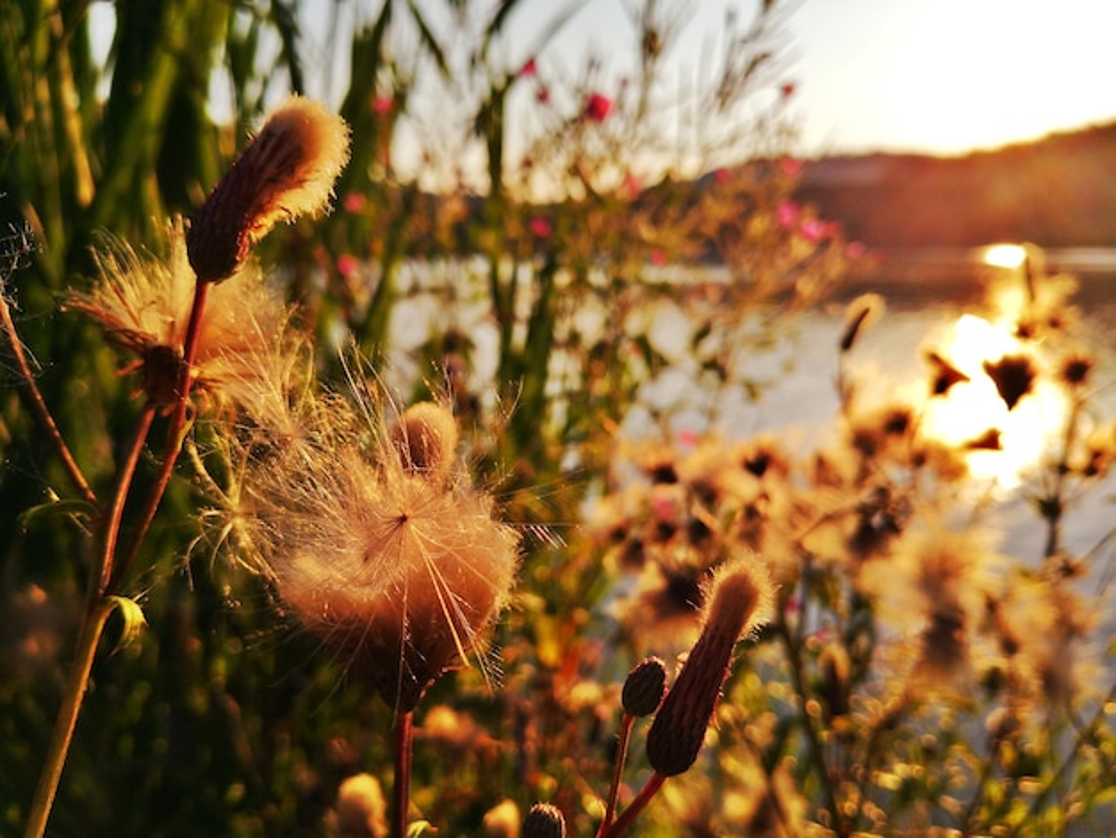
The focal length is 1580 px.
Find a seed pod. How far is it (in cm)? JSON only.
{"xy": [706, 667], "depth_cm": 15.0}
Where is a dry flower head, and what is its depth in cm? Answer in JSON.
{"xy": [270, 186], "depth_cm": 15.1}
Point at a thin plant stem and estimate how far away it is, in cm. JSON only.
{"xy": [172, 428], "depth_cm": 14.9}
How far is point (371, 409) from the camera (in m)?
0.170
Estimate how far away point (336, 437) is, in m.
0.170
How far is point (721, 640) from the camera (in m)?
0.147
